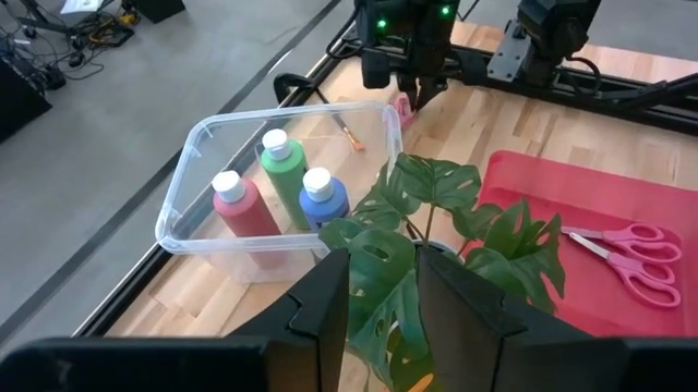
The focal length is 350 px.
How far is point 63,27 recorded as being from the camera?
2.57 metres

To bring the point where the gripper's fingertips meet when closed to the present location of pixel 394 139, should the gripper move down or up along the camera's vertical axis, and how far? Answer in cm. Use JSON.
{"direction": "up", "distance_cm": 8.3}

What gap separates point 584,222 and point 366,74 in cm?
35.9

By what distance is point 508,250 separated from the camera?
0.779 feet

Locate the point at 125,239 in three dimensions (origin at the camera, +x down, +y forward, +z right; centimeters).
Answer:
(18.7, 164.2, -106.1)

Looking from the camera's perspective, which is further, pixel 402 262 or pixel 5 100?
pixel 5 100

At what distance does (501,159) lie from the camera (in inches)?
18.28

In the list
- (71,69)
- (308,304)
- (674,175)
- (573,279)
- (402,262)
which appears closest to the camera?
(308,304)

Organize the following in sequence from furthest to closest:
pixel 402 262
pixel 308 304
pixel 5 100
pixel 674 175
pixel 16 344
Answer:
pixel 5 100, pixel 16 344, pixel 674 175, pixel 402 262, pixel 308 304

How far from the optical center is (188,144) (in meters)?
0.42

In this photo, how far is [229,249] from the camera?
0.34m

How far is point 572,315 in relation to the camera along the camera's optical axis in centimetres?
39.4

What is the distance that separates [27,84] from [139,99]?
0.66 m

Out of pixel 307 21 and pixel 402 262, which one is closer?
pixel 402 262

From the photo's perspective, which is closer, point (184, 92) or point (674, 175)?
point (674, 175)

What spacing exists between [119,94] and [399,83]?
8.074 feet

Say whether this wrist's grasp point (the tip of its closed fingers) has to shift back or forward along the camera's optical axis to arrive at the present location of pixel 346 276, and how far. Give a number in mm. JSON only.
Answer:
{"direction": "back", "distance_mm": 19}

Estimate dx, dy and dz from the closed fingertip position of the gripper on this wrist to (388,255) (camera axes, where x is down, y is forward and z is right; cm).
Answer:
(1.8, 12.2, 1.4)

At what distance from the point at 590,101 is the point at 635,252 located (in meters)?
0.26

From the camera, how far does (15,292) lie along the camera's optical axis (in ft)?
5.08

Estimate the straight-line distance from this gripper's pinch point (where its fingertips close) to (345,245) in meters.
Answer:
0.16

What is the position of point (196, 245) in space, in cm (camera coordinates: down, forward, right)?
(4.5, 34.0, -15.0)

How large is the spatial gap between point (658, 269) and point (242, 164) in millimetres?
587

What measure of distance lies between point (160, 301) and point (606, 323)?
547 mm

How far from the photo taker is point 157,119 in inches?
83.43

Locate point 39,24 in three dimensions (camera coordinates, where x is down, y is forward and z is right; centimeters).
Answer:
(-127.8, 255.9, -228.3)

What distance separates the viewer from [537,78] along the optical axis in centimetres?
57.4
